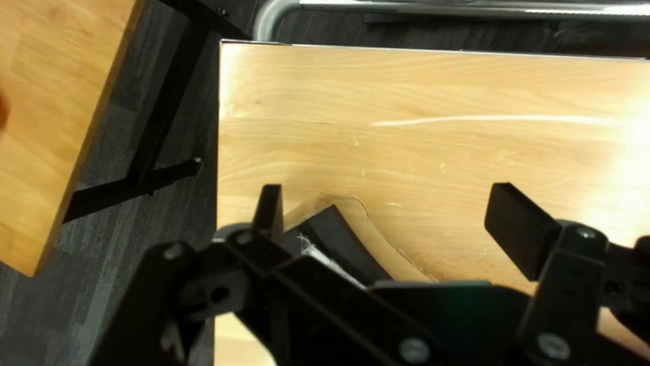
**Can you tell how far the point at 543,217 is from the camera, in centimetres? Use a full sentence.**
In camera coordinates, the point at 543,217 has a depth of 12.8 cm.

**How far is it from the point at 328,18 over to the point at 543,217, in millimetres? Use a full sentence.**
The distance separating the point at 328,18 and the point at 543,217 is roughly 1192 mm.

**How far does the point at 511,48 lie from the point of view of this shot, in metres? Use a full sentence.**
Looking through the camera, the point at 511,48 is about 1.143 m away.

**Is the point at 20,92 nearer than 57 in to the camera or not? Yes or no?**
Yes

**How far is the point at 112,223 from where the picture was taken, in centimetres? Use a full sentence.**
The depth of the point at 112,223 is 139.9 cm.

